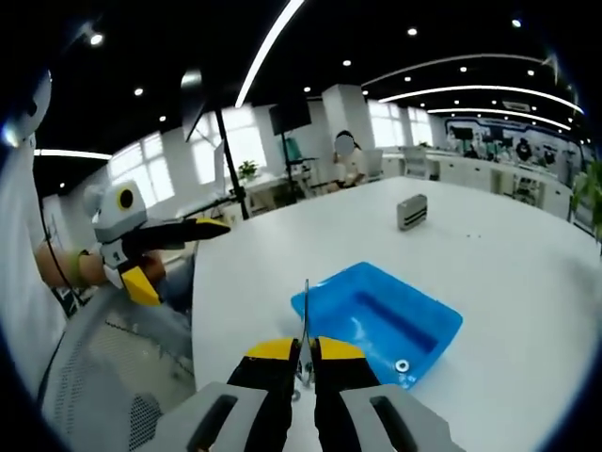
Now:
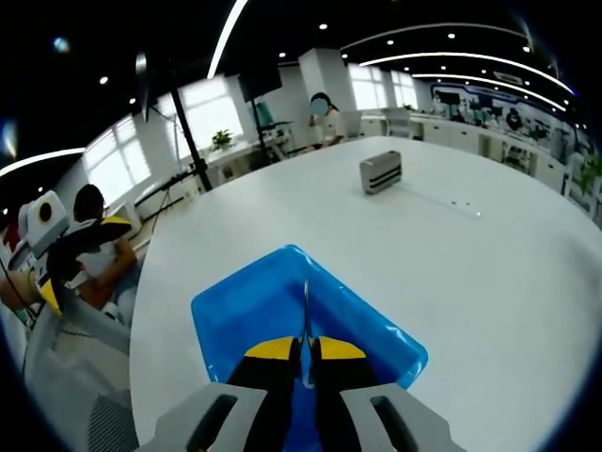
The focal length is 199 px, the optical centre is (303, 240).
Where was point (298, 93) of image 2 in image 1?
[321, 129]
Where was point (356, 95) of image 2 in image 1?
[375, 132]
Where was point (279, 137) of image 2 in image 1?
[305, 172]
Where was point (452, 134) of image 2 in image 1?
[466, 171]
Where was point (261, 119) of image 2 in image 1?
[290, 153]
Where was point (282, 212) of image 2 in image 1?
[333, 241]
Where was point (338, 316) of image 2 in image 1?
[398, 311]
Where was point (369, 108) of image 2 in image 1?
[387, 146]
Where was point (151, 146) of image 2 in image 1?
[177, 166]
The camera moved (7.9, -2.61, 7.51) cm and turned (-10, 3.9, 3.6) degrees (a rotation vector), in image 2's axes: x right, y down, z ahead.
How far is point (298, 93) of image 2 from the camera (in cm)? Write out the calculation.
Match in image 1: (321, 129)
Lens distortion: too large to triangulate
Depth by eye ≈ 358.4 cm
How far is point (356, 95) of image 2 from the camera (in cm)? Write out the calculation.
Match in image 1: (375, 132)
Lens distortion: too large to triangulate
Depth by eye ≈ 378.9 cm
